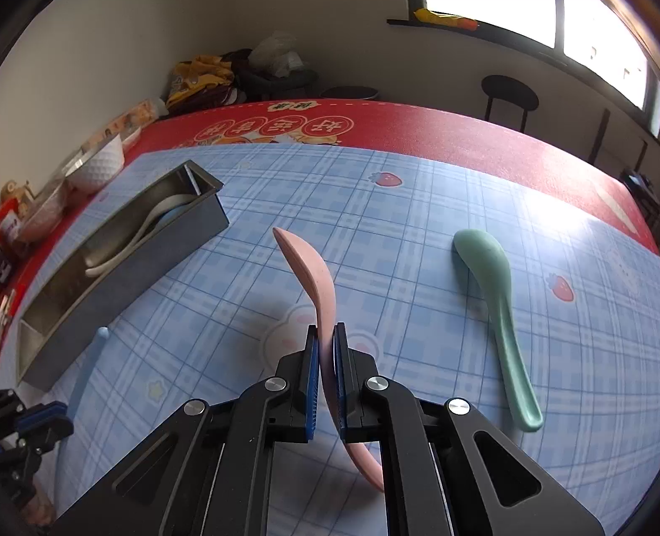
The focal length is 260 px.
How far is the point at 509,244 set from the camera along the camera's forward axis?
17.0cm

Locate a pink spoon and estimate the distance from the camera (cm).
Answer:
[306, 270], 11.6 cm

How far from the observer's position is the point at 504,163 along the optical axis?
0.245 meters

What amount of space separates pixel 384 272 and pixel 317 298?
0.067 meters

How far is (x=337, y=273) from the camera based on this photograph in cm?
16.7

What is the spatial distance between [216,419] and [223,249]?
0.148 m

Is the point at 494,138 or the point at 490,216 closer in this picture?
the point at 490,216

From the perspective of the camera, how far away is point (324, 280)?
118 millimetres

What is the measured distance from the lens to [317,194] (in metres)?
0.222

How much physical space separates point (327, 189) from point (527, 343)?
200 millimetres

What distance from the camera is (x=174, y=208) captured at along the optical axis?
0.665 feet

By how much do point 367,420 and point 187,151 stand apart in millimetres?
432

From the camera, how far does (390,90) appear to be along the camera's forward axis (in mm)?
901

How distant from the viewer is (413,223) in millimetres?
190

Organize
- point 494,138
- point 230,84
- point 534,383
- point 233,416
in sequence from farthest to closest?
point 230,84 → point 494,138 → point 534,383 → point 233,416

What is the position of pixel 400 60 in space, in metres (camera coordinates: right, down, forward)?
(0.292, -0.852, 0.777)

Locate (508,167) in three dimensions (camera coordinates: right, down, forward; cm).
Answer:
(21.5, -12.1, 23.9)

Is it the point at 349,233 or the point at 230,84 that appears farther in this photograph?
the point at 230,84
